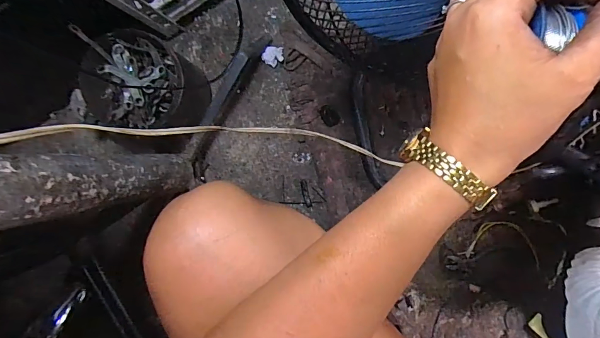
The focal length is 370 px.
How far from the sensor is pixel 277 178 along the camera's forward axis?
61.5cm

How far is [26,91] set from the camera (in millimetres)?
596

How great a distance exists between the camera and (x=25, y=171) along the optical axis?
29.6 centimetres

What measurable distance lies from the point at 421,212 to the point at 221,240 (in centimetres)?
13.7

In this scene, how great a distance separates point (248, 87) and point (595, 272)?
540mm

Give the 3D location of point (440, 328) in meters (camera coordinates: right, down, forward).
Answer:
(0.222, 0.252, 0.582)

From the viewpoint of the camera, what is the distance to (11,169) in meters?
0.287

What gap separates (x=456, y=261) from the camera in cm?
57.1

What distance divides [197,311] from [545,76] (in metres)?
0.250

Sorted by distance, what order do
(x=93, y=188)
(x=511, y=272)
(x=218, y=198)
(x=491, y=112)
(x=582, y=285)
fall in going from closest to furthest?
(x=491, y=112) < (x=218, y=198) < (x=93, y=188) < (x=582, y=285) < (x=511, y=272)

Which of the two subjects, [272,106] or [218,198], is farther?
[272,106]

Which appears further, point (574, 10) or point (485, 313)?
point (485, 313)

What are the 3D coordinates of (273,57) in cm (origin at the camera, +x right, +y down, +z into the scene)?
(-4.2, -17.9, 59.8)

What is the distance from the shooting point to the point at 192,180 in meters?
0.573

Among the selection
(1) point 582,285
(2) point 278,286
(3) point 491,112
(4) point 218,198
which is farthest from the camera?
(1) point 582,285

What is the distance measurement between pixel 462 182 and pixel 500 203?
418 mm

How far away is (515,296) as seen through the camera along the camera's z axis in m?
0.561

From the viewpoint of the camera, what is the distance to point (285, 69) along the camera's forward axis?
597 millimetres

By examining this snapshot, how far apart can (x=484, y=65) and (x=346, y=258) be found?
0.404 feet

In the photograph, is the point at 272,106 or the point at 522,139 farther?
the point at 272,106

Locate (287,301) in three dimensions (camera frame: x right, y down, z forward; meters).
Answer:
(-0.007, 0.076, 0.214)

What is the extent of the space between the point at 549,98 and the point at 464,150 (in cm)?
4.5

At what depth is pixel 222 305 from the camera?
25.7 centimetres
